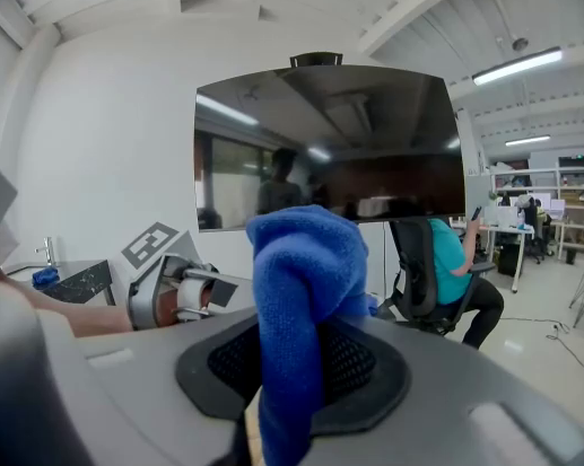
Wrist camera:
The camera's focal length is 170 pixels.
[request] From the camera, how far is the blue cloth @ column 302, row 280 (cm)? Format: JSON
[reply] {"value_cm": 8.3}
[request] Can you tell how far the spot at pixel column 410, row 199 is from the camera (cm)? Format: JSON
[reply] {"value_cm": 59.3}
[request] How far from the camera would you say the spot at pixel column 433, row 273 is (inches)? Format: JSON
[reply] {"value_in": 29.9}
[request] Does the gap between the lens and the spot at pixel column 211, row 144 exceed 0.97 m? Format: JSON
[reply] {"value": false}
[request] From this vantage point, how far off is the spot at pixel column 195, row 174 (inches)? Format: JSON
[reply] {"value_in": 26.1}
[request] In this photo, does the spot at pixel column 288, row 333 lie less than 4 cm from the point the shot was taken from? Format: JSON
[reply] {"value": false}
